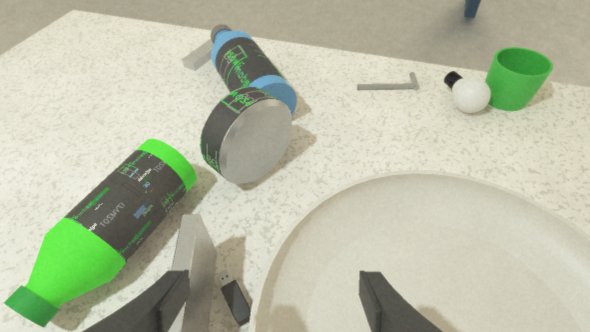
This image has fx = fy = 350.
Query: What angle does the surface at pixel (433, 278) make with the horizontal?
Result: ~0 deg
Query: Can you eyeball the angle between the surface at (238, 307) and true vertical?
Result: ~89 deg
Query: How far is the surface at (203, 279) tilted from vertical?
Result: ~0 deg
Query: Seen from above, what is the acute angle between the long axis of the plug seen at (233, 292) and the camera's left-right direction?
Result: ~59 deg
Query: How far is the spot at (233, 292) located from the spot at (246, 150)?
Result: ~0.113 meters
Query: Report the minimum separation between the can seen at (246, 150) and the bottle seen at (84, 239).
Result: ~0.012 meters
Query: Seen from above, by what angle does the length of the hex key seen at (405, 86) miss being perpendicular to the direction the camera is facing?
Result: ~1 deg
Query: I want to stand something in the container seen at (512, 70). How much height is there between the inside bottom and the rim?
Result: ~0.040 meters
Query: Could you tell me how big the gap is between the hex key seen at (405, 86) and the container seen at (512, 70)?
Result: ~0.070 meters
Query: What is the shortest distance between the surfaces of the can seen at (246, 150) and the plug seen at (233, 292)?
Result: ~0.076 meters
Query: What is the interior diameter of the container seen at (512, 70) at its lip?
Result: ~0.051 meters
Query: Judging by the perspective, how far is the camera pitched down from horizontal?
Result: ~49 deg
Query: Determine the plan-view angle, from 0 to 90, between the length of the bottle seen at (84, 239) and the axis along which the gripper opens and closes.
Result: ~64 deg
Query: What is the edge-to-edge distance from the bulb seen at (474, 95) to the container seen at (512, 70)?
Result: ~0.008 meters
